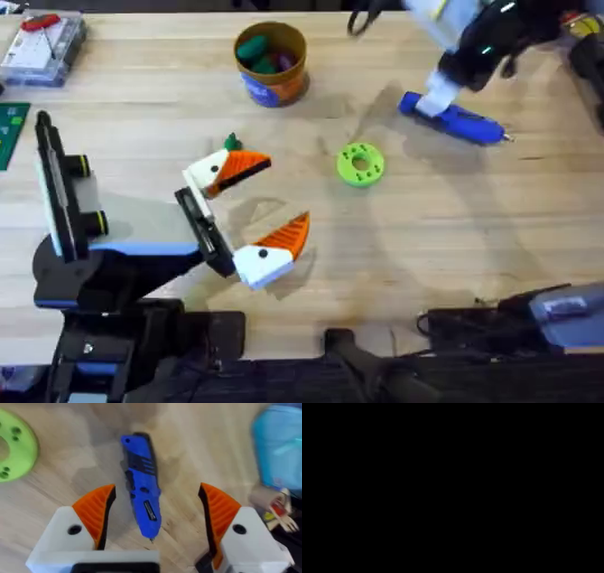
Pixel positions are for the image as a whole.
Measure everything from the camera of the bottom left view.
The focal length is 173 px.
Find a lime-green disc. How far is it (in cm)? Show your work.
Pixel: (14, 448)
Opposite edges: (19, 418), (19, 477)
Apparent size = 477 − 418 = 59 px
Real size ≈ 7.6 cm
Depth = focal length × real size ÷ apparent size = 173 × 7.6 ÷ 59 = 22.3 cm
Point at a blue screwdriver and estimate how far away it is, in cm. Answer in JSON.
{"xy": [142, 483], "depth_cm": 28.2}
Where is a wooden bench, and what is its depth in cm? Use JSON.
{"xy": [198, 446], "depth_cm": 34.0}
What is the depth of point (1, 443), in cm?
21.9
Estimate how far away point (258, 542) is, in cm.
11.3
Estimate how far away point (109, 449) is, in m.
0.277
